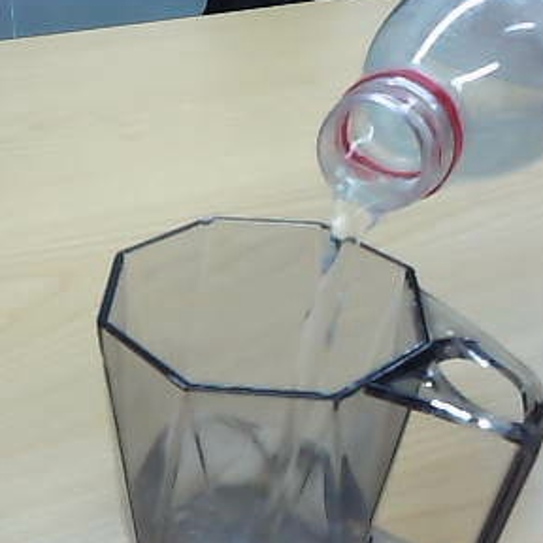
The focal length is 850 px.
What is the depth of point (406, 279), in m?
0.216
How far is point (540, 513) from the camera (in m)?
0.285
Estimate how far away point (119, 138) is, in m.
0.541
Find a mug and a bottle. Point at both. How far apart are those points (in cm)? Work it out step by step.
Mug: at (272, 353), depth ≈ 25.4 cm
Bottle: at (477, 80), depth ≈ 20.9 cm
Offset across the image ≈ 8.2 cm
Depth offset = 25.4 − 20.9 = 4.5 cm
Straight-line distance = √(offset across the image² + depth offset²) = √(8.2² + 4.5²) = 9.4 cm
